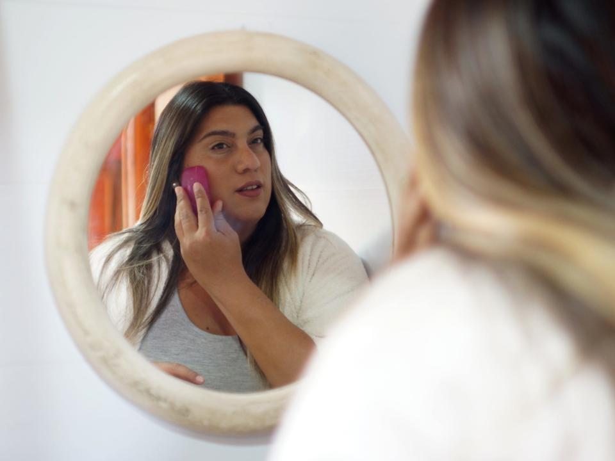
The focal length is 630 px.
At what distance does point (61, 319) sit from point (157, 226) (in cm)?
19

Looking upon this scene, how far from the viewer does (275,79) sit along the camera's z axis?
901 mm

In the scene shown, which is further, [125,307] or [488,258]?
[125,307]

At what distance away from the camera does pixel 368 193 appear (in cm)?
95

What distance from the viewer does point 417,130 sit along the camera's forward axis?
0.40 m

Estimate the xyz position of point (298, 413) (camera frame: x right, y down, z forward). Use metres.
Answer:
(-0.01, 0.11, 0.37)

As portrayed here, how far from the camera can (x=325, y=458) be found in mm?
358

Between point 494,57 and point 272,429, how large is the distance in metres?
0.70

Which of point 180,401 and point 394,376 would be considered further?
point 180,401

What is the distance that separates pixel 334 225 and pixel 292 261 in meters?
0.08

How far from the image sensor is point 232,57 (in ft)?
2.90

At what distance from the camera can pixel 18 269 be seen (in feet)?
2.91

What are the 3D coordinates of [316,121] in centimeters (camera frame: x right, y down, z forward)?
(1, -16, 91)

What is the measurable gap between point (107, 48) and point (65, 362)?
448 mm

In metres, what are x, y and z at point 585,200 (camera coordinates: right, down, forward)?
(0.15, -0.02, 0.35)

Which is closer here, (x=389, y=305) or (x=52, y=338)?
(x=389, y=305)

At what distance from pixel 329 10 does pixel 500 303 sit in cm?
74

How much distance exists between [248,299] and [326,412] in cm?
54

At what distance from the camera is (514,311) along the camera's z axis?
13.7 inches

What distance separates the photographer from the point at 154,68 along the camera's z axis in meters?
0.86

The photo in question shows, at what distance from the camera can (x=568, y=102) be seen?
1.24 ft
